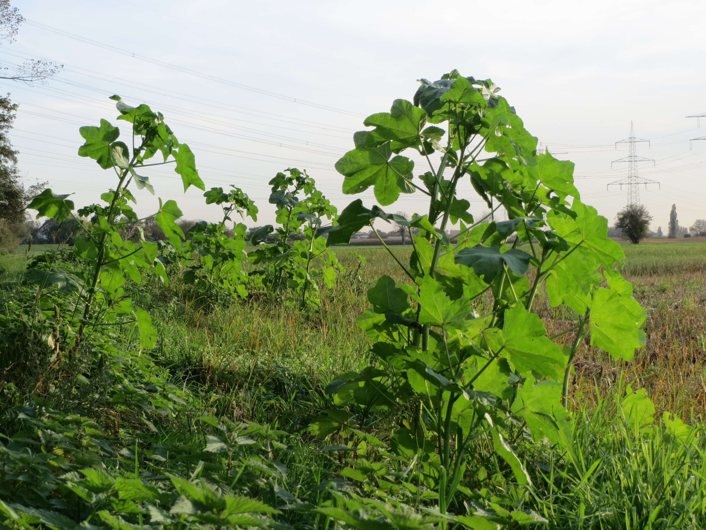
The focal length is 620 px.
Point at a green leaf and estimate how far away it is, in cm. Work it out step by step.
Pixel: (587, 232)
Endpoints: (552, 210), (623, 258)
Size in the image = √((623 - 552)² + (258 - 210)²) = 86 px
True size ≈ 20.6 cm
Distance = focal length · true size / size in the image = 620 · 20.6 / 86 = 148.5 cm
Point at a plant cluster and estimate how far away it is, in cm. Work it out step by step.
Pixel: (475, 286)
Endpoints: (464, 78), (479, 523)
Size in the image = √((479 - 464)² + (523 - 78)²) = 445 px
True size ≈ 109.9 cm
Distance = focal length · true size / size in the image = 620 · 109.9 / 445 = 153.1 cm
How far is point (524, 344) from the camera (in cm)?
131.5
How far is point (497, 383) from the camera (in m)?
1.387
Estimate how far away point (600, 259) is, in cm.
148.5
